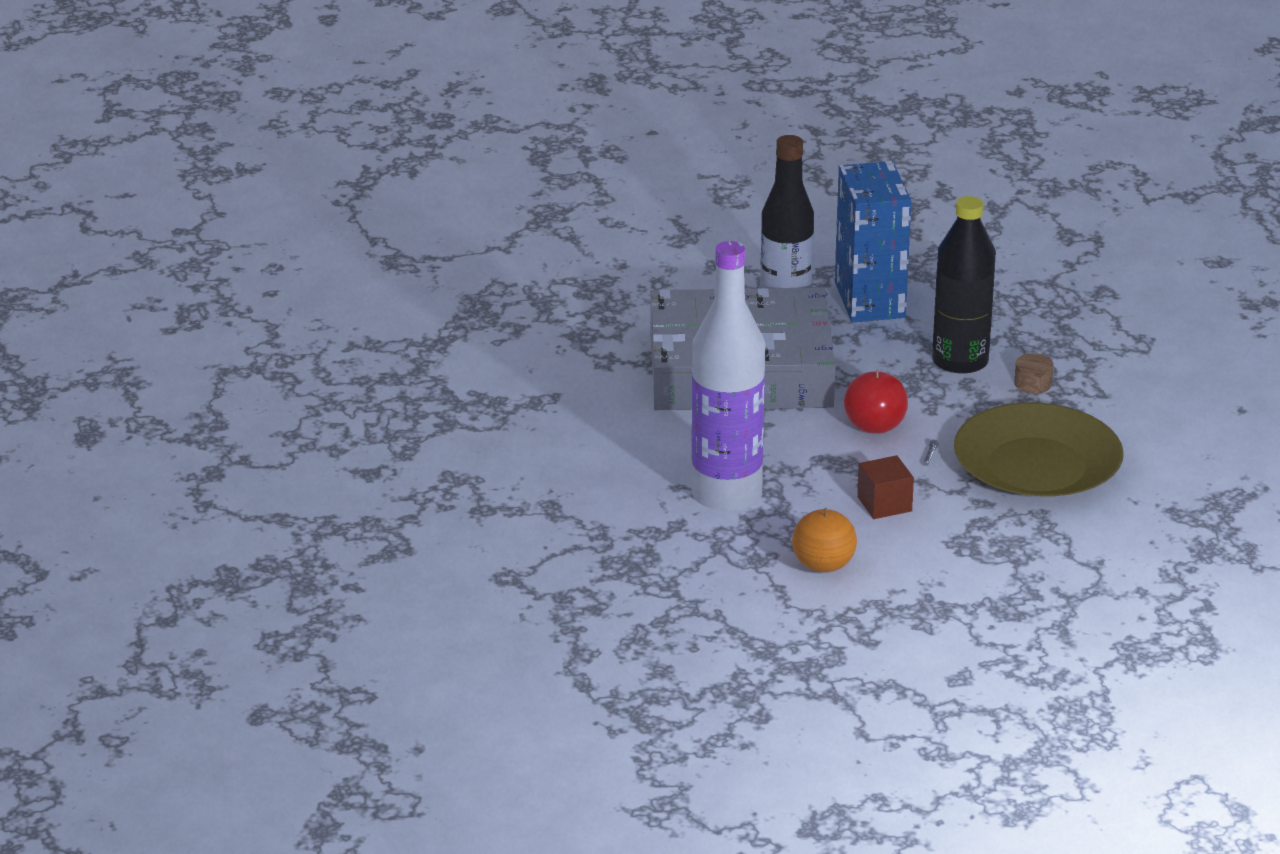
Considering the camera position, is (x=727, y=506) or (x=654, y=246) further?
(x=654, y=246)

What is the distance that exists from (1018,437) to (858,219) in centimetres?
32.7

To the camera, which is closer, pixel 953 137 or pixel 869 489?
pixel 869 489

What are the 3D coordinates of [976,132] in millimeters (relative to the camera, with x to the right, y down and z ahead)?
(430, -376, 4209)

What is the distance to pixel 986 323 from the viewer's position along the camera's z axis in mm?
3708

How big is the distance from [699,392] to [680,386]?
0.211 metres

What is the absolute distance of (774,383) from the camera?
3.653 metres

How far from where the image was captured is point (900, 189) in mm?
3764

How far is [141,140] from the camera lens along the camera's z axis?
4.197 meters

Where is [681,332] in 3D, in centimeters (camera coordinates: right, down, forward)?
(4.7, -10.6, 369.8)

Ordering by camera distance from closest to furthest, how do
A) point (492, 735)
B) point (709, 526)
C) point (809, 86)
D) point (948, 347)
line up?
point (492, 735) → point (709, 526) → point (948, 347) → point (809, 86)

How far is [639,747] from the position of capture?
3174 millimetres

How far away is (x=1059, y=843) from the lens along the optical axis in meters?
3.055

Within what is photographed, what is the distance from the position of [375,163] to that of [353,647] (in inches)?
39.54

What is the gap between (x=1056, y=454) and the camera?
3587 mm

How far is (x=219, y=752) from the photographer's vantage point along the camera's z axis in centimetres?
316.9

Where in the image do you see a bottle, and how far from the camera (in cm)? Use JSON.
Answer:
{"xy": [787, 222], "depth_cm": 373.4}

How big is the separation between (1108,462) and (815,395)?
337 millimetres
